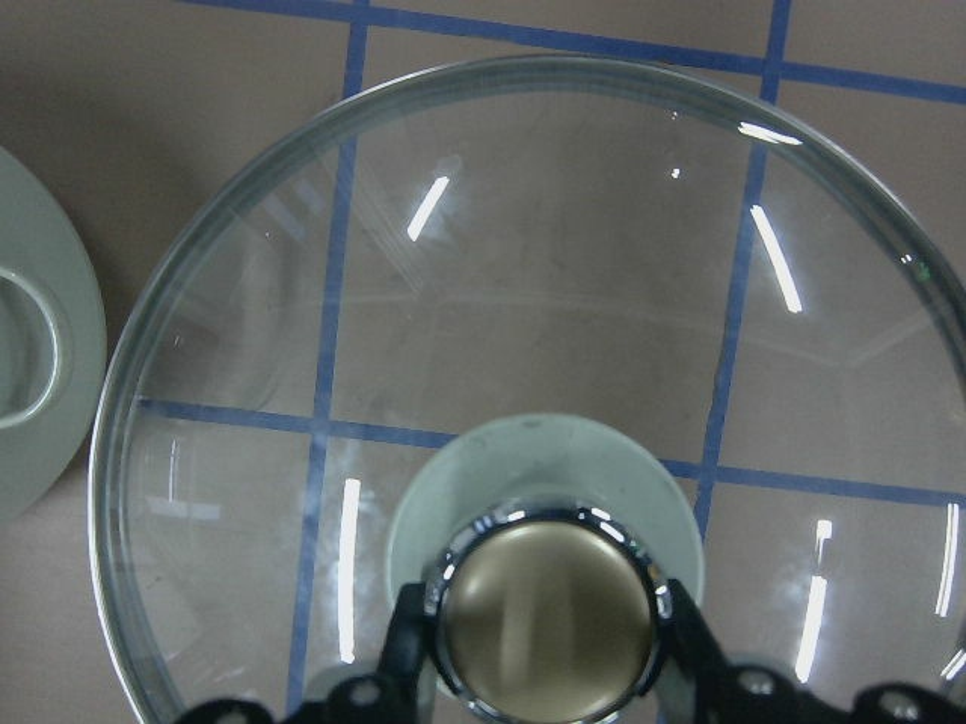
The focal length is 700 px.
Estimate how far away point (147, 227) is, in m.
0.404
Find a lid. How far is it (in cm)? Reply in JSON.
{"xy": [612, 242], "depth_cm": 38.1}
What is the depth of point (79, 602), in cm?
43.3
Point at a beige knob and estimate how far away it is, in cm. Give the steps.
Pixel: (548, 632)
Endpoints: (443, 622), (651, 622)
Size in the image = 651 - 443 = 208 px
True size ~ 4.1 cm
Depth = focal length * true size / size in the image = 700 * 4.1 / 208 = 13.8 cm
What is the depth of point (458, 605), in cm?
13.9
